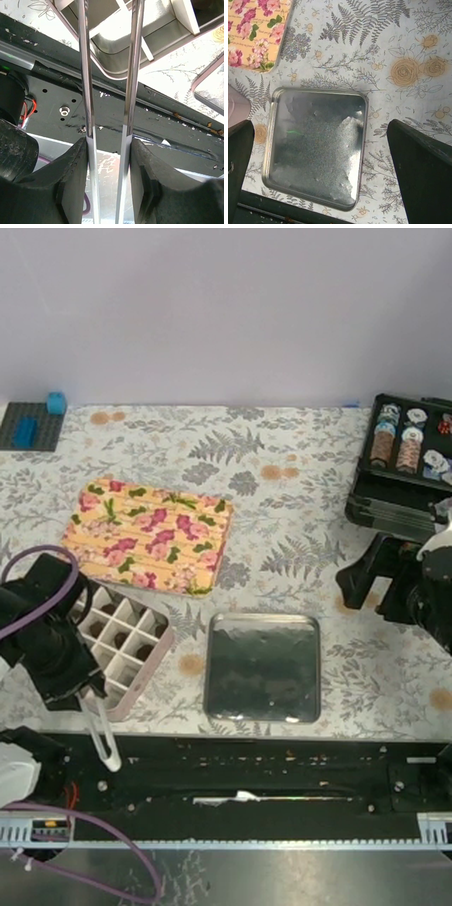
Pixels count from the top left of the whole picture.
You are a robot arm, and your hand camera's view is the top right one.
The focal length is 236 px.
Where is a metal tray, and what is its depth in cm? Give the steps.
Position in the image: (317, 148)
Endpoints: (308, 200), (321, 88)
Size in the image = sqrt((321 - 308)^2 + (200 - 88)^2) = 113 px
Real size ≈ 19.1 cm
Depth = focal length * real size / size in the image = 236 * 19.1 / 113 = 39.9 cm
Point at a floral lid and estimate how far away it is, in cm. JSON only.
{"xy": [243, 14], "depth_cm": 51.8}
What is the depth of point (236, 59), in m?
0.514
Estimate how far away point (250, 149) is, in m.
0.142
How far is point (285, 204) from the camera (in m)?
0.431
